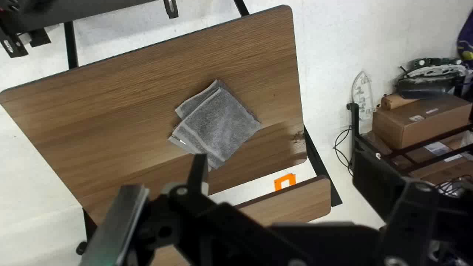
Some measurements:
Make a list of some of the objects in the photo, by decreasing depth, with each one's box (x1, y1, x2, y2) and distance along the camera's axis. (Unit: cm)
brown cardboard box: [381, 93, 418, 110], 160.8 cm
brown cardboard box: [363, 131, 467, 179], 149.2 cm
brown cardboard box: [373, 95, 472, 149], 148.7 cm
brown cardboard box: [422, 161, 473, 185], 135.2 cm
gray towel: [169, 80, 261, 168], 66.5 cm

